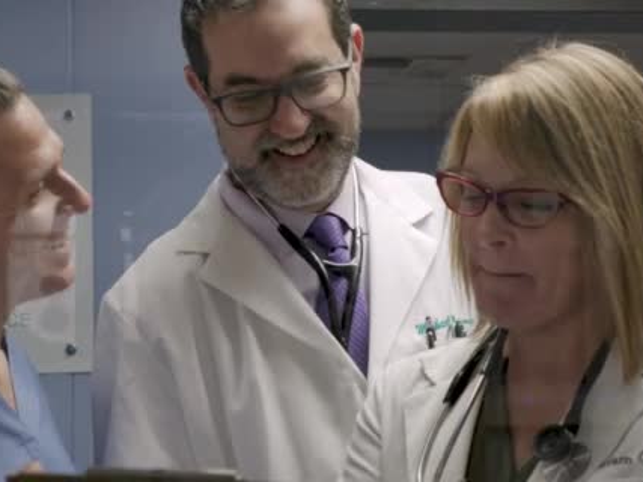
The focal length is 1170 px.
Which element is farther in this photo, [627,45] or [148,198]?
[148,198]

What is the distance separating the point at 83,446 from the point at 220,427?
0.16 meters

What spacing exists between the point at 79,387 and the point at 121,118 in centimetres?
38

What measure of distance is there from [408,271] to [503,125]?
0.52m

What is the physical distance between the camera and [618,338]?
3.06ft

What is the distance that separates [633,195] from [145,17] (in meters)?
0.84

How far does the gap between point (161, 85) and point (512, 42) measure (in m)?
0.51

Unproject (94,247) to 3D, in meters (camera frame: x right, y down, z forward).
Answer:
(-0.29, 0.01, 1.49)

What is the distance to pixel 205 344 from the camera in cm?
140

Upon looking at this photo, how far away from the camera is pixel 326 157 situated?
1346 mm

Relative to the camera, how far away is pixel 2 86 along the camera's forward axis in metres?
1.10

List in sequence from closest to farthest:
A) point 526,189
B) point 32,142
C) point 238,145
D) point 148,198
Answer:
point 526,189 → point 32,142 → point 238,145 → point 148,198

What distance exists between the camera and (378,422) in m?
1.08

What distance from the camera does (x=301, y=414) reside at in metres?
1.37

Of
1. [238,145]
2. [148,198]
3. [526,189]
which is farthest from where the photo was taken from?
[148,198]

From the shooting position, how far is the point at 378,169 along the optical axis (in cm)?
157

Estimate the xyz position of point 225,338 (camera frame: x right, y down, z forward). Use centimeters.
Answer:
(-12, 12, 139)

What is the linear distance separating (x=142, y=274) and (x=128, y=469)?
83cm

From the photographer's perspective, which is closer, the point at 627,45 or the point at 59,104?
the point at 627,45

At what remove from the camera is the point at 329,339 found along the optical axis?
4.48 ft

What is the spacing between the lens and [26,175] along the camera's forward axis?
1069mm

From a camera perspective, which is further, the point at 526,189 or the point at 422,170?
the point at 422,170

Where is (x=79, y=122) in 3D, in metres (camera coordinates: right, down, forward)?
(-0.32, -0.16, 1.56)
